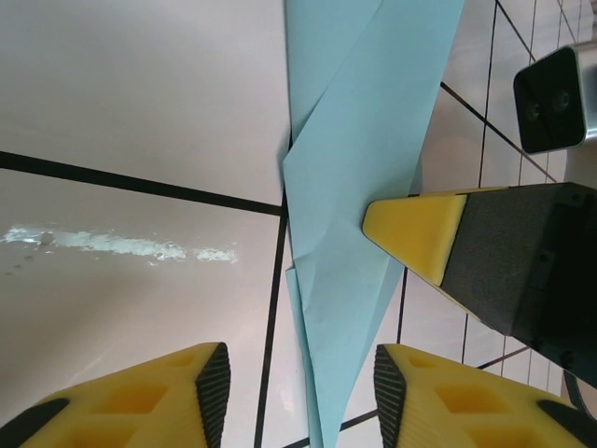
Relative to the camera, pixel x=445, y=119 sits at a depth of 0.243 metres.
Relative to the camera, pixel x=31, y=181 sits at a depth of 0.091 metres.
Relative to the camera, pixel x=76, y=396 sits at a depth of 0.066 metres.
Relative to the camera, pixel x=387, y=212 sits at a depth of 0.155 metres.
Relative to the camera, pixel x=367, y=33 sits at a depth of 0.170 metres.
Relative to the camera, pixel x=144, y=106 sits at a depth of 0.109 metres.
